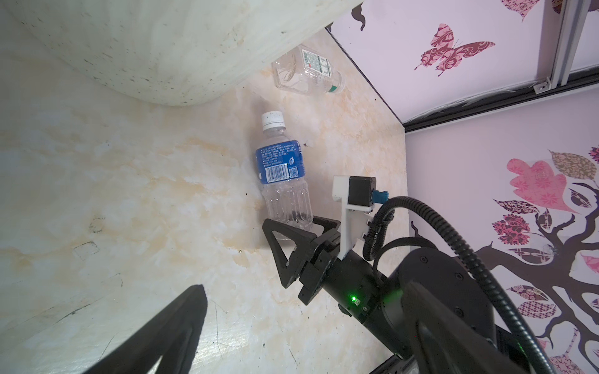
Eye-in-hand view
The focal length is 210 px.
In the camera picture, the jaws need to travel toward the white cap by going up.
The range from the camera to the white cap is 11.7 inches.
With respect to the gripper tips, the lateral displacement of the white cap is 1.6 inches to the left.
